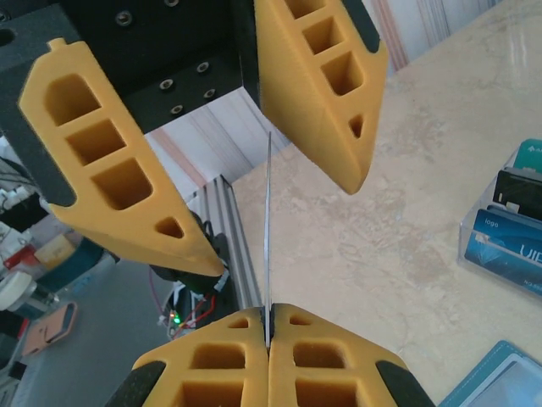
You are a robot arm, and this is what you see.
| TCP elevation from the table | 0.260 meters |
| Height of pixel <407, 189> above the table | 0.000 meters |
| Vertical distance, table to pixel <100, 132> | 0.323 meters |
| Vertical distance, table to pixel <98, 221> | 0.311 meters |
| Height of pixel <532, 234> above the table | 0.047 meters |
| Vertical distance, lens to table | 0.334 meters |
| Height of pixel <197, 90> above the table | 0.304 meters |
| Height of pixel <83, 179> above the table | 0.318 meters |
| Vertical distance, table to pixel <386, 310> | 0.000 meters |
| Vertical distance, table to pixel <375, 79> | 0.290 meters |
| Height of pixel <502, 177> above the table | 0.062 meters |
